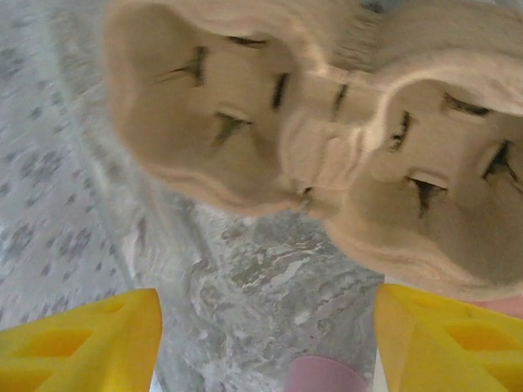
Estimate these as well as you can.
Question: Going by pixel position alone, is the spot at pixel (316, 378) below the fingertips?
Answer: Yes.

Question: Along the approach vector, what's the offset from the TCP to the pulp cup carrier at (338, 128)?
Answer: Estimated 6.7 cm.

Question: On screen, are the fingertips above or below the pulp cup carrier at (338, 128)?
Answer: The fingertips appear below the pulp cup carrier at (338, 128) in the picture.

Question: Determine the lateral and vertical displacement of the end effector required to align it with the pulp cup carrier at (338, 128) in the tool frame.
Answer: Move 2.8 cm right and 2.4 cm up.

